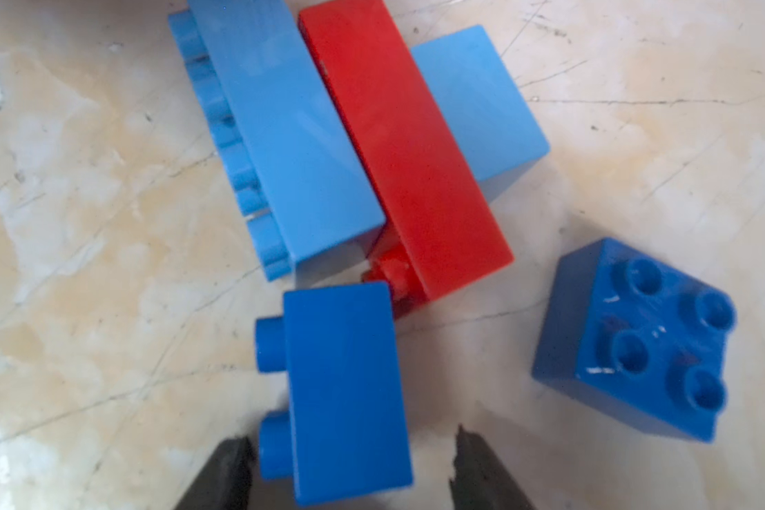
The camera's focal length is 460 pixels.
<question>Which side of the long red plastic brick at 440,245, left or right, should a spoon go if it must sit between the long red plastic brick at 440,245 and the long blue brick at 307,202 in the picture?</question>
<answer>left</answer>
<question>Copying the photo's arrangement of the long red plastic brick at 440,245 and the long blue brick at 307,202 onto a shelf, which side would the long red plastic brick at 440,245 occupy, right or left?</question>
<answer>right</answer>
